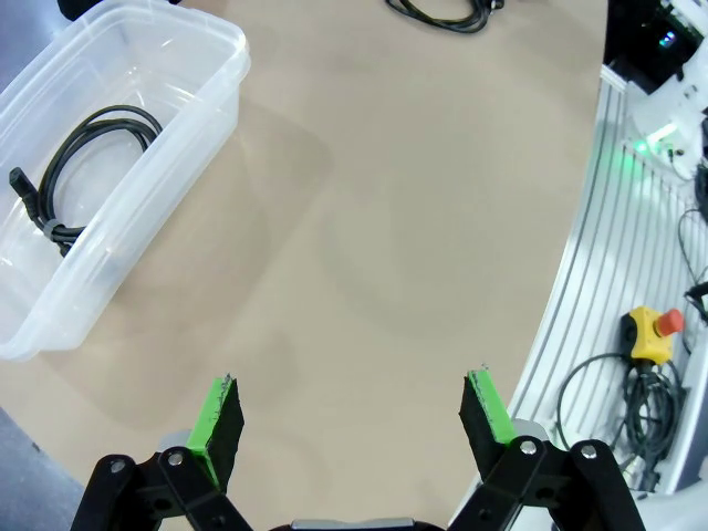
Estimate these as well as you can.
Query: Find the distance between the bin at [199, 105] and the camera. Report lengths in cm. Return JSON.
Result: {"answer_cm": 26.9}
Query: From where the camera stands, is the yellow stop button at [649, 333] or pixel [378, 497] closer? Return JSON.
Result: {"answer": "pixel [378, 497]"}
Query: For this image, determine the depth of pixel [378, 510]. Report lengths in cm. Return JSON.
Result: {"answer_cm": 30.9}
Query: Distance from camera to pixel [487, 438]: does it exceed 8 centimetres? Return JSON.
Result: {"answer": true}
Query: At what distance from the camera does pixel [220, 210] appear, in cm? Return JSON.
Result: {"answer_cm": 36.4}
